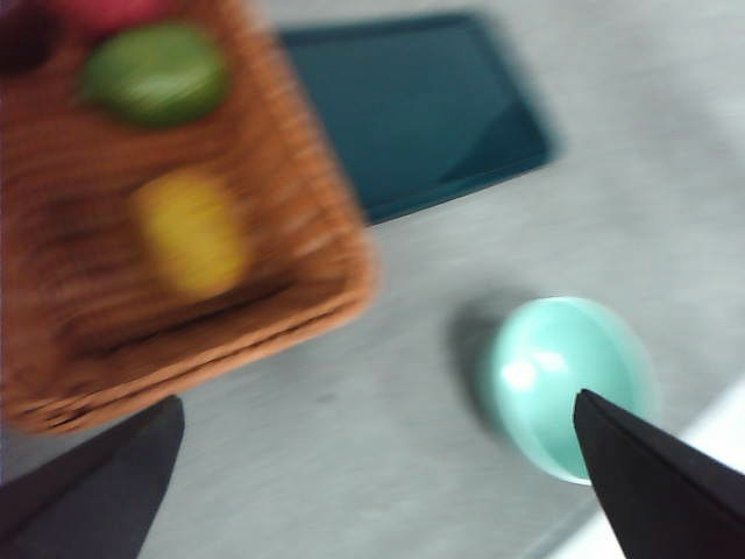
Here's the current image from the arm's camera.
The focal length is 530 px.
<question>what side of the gripper is the red apple at (94, 23) on, horizontally speaking, in this image?</question>
<answer>left</answer>
<question>Gripper fingertips to the green fruit at (158, 75), straight line: at most 5 inches? (yes/no)</question>
<answer>no</answer>
<question>If we want the gripper closer to the brown wicker basket at (99, 344), do we nudge it right or left?</question>
<answer>left</answer>
<question>To land on the red apple at (94, 23), should the brown wicker basket at (99, 344) move up or down on screen?</question>
<answer>up</answer>
